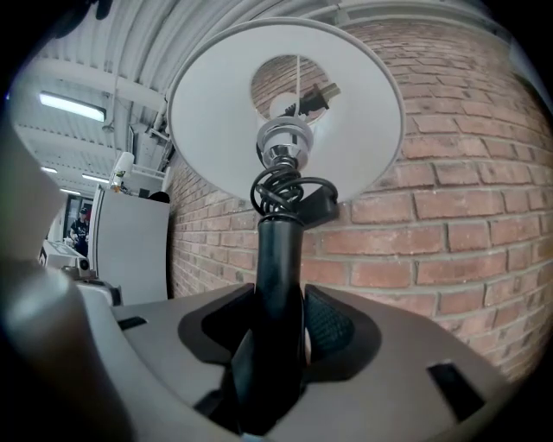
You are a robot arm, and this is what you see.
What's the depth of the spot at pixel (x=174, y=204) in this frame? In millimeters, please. 974 mm
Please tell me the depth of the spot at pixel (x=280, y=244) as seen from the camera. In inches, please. 3.7 in
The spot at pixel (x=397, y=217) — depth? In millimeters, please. 184 mm
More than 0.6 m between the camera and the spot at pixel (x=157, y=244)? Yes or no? Yes
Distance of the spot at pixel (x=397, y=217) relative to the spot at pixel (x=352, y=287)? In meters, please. 0.152 m
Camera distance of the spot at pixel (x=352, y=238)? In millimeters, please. 226 mm
